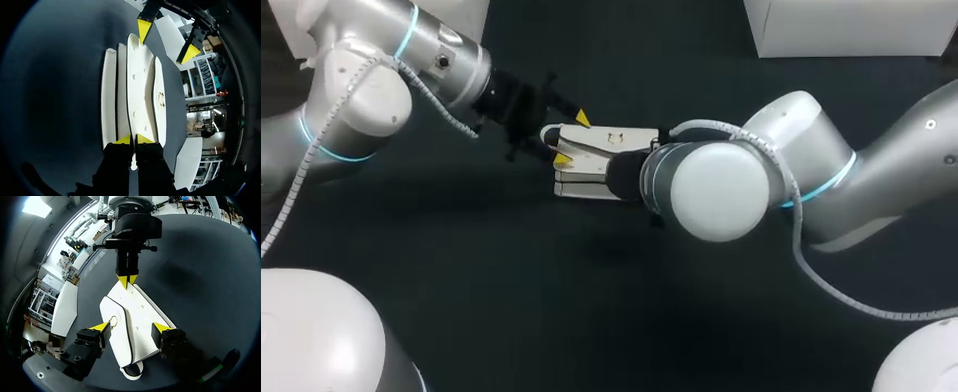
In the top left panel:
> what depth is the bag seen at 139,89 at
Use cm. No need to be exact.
12 centimetres.
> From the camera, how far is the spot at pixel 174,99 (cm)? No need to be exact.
41 centimetres.
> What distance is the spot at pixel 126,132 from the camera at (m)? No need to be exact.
0.10 metres.
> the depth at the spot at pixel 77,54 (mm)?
114 millimetres.
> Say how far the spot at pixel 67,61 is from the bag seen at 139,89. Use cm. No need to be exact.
12 centimetres.
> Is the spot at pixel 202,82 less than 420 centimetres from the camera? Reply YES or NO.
YES.
